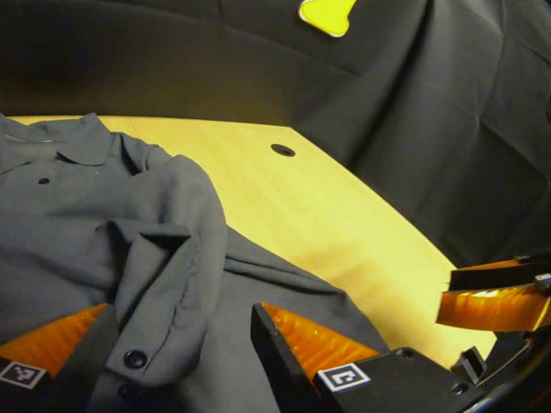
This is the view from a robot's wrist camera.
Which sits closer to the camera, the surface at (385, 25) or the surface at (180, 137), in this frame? surface at (180, 137)
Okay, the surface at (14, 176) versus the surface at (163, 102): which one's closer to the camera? surface at (14, 176)
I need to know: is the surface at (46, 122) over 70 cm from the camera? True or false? False
